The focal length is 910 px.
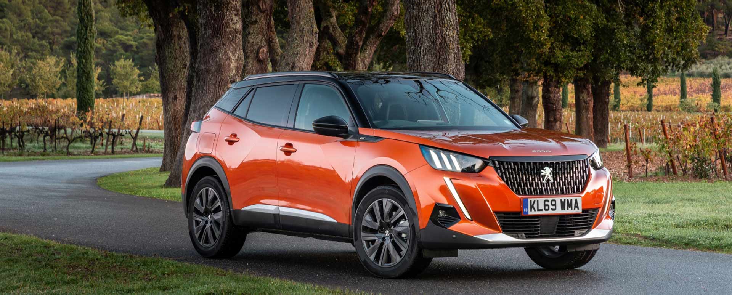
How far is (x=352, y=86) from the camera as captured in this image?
8.46 m

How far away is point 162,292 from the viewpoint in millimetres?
6918

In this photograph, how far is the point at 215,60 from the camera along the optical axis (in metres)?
19.5

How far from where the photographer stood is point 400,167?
7434mm

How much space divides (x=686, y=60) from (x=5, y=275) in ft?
110

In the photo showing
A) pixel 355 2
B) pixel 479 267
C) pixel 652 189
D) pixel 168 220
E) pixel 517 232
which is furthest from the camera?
pixel 355 2

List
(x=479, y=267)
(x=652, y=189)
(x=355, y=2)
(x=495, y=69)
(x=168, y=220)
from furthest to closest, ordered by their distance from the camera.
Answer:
1. (x=495, y=69)
2. (x=355, y=2)
3. (x=652, y=189)
4. (x=168, y=220)
5. (x=479, y=267)

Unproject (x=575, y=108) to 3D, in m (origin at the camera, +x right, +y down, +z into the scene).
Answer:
(9.03, -1.70, 39.34)

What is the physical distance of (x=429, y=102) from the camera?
28.1 feet

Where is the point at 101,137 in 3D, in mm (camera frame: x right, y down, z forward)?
(-10959, -435, 37969)

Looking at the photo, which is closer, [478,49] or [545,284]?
[545,284]

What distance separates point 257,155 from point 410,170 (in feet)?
7.21

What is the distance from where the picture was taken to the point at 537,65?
3403 centimetres

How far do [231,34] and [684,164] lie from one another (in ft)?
35.8

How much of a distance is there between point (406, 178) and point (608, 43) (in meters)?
29.2

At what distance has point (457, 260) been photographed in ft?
30.4

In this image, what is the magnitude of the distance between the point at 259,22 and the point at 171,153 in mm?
5066

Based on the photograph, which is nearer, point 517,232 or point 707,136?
point 517,232

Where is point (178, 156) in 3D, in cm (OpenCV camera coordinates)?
(-425, 20, 2072)

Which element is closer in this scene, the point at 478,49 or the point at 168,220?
the point at 168,220

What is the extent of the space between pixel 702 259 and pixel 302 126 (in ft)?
14.1

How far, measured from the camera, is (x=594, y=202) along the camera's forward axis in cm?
759

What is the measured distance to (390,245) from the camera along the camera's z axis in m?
7.63
